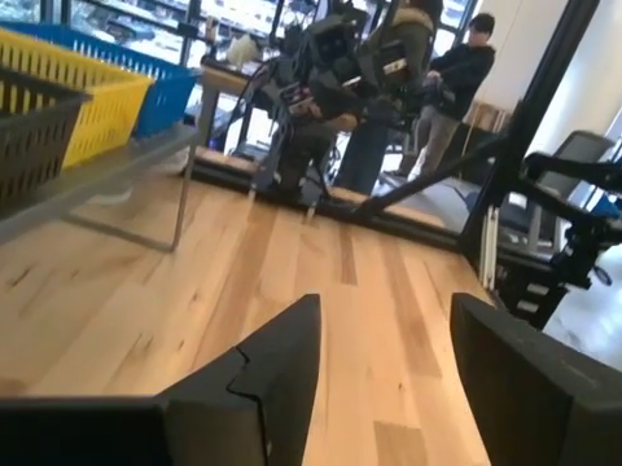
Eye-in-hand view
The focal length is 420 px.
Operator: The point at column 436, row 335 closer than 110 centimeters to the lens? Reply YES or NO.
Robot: YES
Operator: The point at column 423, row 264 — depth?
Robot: 70.5 centimeters
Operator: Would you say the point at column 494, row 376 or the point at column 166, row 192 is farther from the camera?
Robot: The point at column 166, row 192
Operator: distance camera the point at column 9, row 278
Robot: 41.6 centimeters
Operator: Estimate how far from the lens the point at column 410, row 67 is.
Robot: 57.2 centimeters
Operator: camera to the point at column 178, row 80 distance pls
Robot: 40.9 centimeters
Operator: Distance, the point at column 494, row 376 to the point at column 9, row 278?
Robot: 46.1 centimeters
